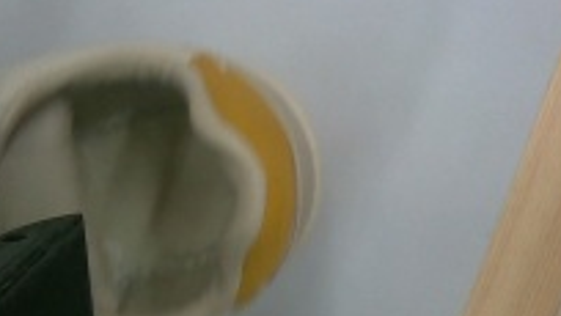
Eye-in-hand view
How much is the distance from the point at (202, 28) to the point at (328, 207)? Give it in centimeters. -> The point at (328, 207) lies at a distance from the point at (202, 28) of about 6.3 cm.
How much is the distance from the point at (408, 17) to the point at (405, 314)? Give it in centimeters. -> The point at (405, 314) lies at a distance from the point at (408, 17) of about 9.0 cm.
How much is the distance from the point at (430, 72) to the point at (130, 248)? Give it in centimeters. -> The point at (130, 248) lies at a distance from the point at (430, 72) of about 10.0 cm.
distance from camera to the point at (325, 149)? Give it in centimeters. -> Measured from the camera, the point at (325, 149) is 17.8 cm away.
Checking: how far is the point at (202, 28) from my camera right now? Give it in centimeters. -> Seen from the camera, the point at (202, 28) lies at a depth of 17.6 cm.
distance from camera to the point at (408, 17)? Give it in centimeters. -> The distance between the lens and the point at (408, 17) is 17.9 cm.
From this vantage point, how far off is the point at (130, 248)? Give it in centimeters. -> The point at (130, 248) is at a depth of 16.0 cm.
